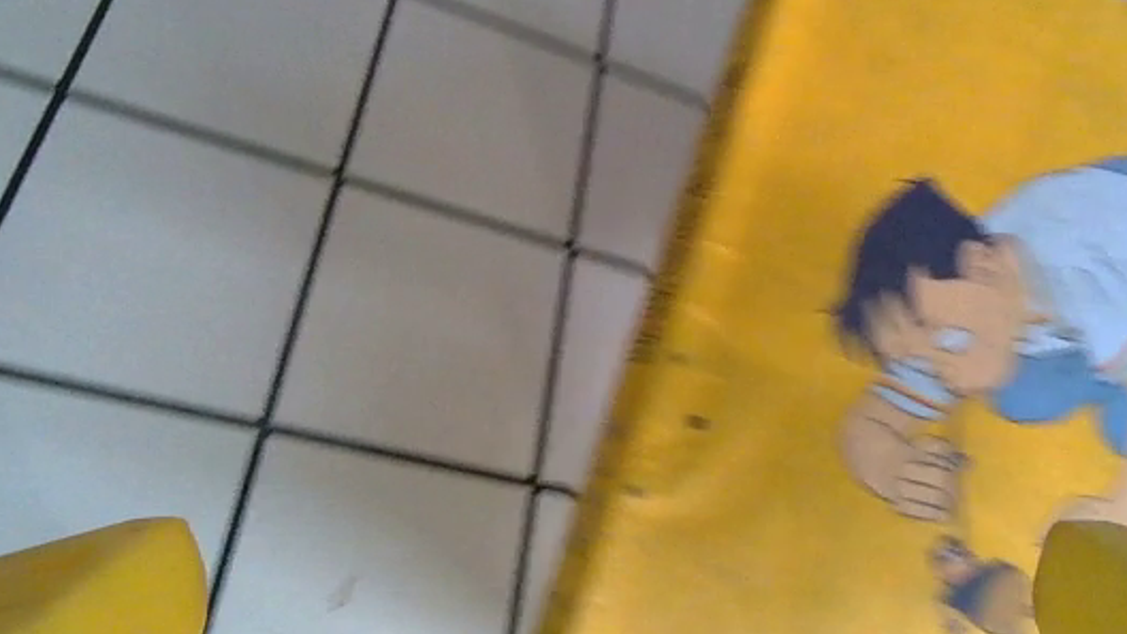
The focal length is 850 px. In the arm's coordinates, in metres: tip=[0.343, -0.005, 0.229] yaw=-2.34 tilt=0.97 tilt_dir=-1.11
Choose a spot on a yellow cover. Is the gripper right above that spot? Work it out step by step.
Yellow cover: pixel (953, 376)
Going straight down, the gripper lands at: (321, 615)
Gap right in the picture: about 0.075 m
Gap up in the picture: about 0.035 m
Picture right, in the arm's axes = (cos(yaw), sin(yaw)) = (cos(-2.34), sin(-2.34)) = (-0.696, -0.718)
Picture up, in the arm's axes = (-sin(yaw), cos(yaw)) = (0.718, -0.696)
Move = gap right * picture right + gap up * picture up = 0.075 * (-0.696, -0.718) + 0.035 * (0.718, -0.696) = (-0.027, -0.078) m
Goal = tip + move = (0.343, -0.005) + (-0.027, -0.078) = (0.316, -0.083) m
Length of the move = sqrt((-0.027)^2 + (-0.078)^2) = 0.083 m
Lined up (within 0.02 m)? 0.083 >= 0.02, so no
